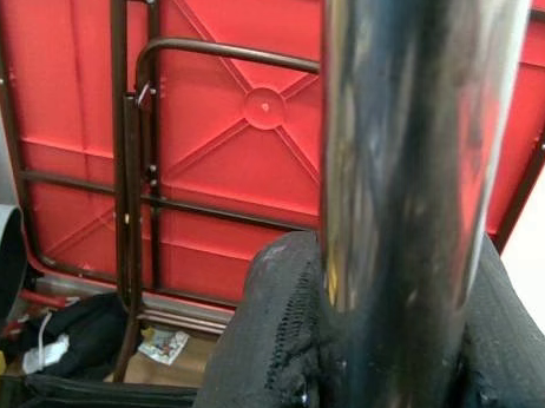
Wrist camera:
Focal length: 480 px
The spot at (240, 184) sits 31.4 in from the camera.
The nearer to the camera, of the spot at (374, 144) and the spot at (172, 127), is the spot at (374, 144).
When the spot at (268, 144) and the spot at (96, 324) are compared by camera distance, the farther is the spot at (96, 324).
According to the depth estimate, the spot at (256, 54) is 24.8 in from the camera.
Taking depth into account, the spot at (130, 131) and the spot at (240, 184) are 7.6 in apart.
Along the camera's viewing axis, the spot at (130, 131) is 27.9 in out.
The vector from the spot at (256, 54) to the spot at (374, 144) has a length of 24.0 in.
